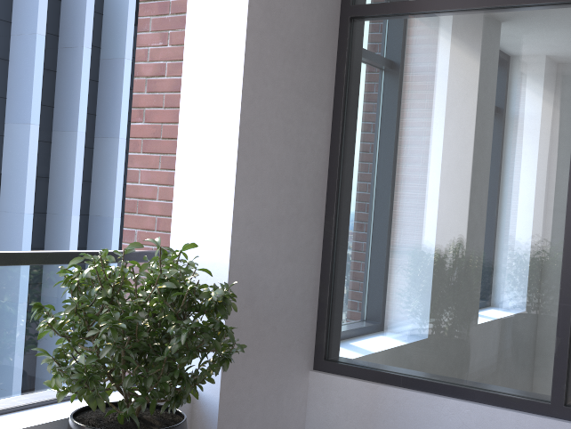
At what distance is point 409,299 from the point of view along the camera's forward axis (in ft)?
12.7

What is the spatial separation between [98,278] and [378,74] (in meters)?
1.95

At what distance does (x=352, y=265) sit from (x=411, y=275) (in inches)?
13.1

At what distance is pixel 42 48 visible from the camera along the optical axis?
60.7m

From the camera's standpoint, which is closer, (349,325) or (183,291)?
(183,291)

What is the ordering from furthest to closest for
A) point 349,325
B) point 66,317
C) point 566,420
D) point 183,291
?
point 349,325 > point 566,420 > point 66,317 > point 183,291

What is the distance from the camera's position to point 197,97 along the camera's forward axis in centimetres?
361

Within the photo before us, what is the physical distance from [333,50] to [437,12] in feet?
1.86

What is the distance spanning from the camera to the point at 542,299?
11.5 feet

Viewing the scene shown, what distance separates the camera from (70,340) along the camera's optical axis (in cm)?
288

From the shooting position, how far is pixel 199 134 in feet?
11.8

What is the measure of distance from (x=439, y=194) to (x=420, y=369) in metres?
0.86

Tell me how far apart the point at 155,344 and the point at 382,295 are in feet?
5.10

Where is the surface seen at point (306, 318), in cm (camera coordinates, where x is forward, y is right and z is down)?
(405, 11, 53)

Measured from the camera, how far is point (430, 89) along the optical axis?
385 centimetres

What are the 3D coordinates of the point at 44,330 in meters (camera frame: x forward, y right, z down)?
(2.67, -0.80, 0.39)

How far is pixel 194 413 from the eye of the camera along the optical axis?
356cm

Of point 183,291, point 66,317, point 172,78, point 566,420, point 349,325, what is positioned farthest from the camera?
point 349,325

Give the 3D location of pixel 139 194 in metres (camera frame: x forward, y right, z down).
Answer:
(3.79, -0.69, -0.09)

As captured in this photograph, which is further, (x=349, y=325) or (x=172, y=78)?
(x=349, y=325)

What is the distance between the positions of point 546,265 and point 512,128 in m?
0.65

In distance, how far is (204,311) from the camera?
9.08 feet
